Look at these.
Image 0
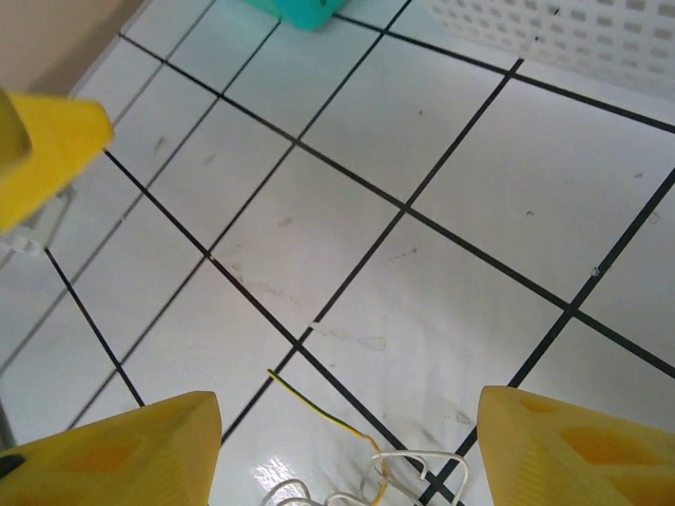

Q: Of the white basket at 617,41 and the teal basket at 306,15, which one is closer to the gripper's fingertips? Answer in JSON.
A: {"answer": "white basket"}
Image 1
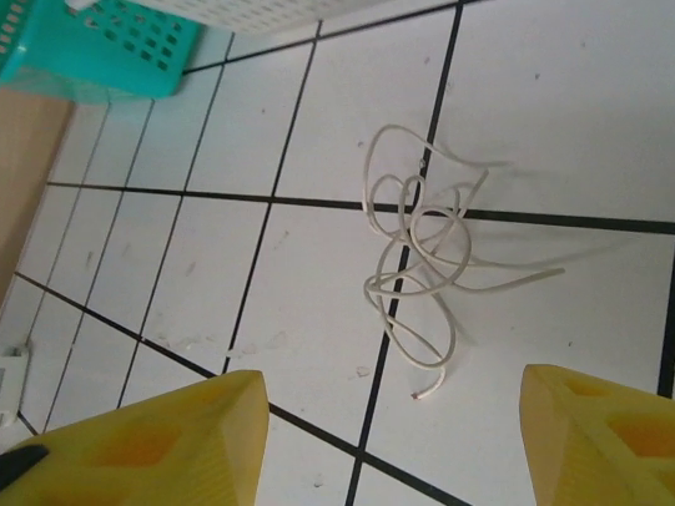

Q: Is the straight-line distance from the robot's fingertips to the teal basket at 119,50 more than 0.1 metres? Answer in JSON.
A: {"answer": true}
